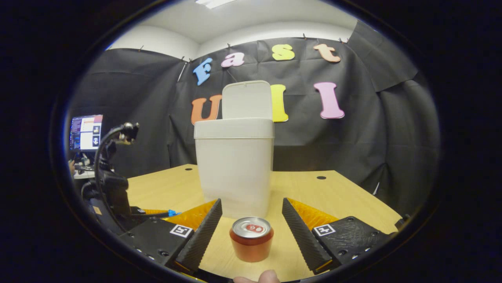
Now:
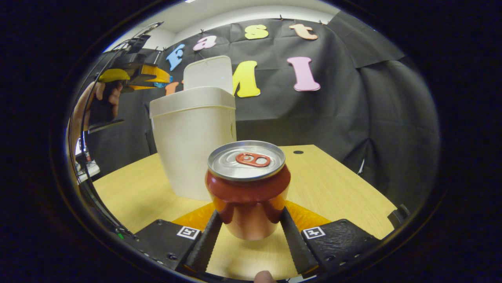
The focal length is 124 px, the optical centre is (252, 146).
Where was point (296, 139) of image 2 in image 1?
[319, 165]
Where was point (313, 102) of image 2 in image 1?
[337, 129]
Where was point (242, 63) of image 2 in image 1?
[271, 86]
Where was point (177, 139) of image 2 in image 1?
[223, 164]
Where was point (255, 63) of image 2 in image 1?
[283, 87]
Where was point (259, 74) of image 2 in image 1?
[287, 99]
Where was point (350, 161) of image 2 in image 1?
[367, 184]
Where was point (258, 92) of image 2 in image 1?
[286, 118]
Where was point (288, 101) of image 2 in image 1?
[314, 128]
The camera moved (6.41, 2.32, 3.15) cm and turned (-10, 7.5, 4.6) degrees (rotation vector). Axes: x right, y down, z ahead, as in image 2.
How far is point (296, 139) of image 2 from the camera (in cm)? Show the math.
In image 1: (319, 165)
Lens distortion: too large to triangulate
Estimated depth ≈ 71.8 cm
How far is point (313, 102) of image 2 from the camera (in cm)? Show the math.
In image 1: (337, 129)
Lens distortion: too large to triangulate
Estimated depth ≈ 62.0 cm
